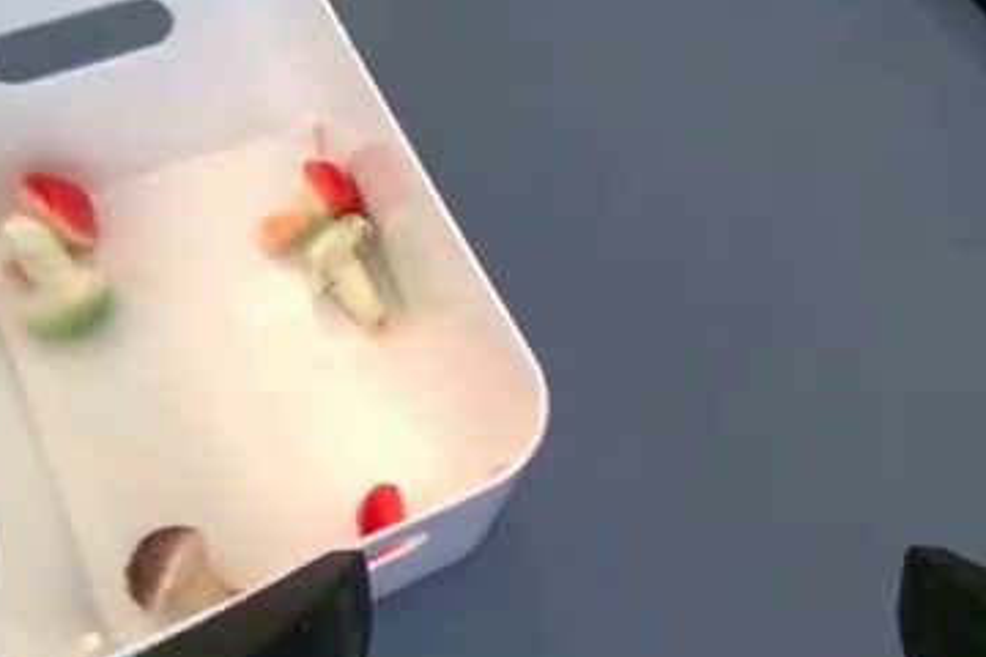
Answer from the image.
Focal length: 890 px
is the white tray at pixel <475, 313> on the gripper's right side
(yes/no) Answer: No.
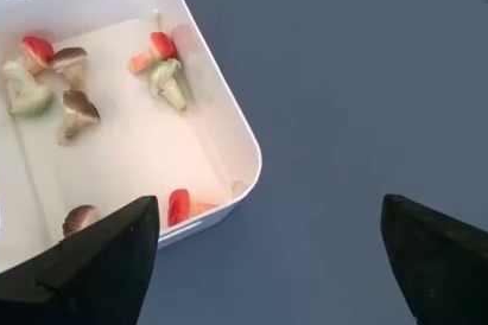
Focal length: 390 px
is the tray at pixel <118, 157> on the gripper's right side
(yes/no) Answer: No.
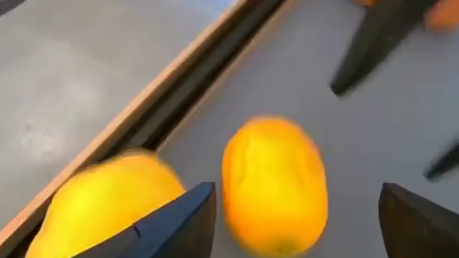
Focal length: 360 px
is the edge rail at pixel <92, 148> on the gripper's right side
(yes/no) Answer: No.
